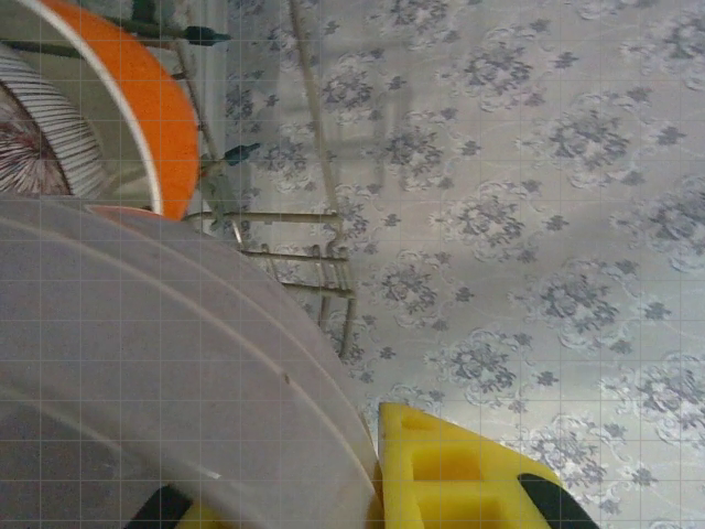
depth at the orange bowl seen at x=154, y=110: 165 mm
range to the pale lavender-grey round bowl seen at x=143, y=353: 49 mm
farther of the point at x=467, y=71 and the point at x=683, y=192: the point at x=467, y=71
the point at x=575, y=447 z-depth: 312 mm
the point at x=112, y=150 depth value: 172 mm
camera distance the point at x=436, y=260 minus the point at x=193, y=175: 160 mm
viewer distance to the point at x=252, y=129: 431 mm
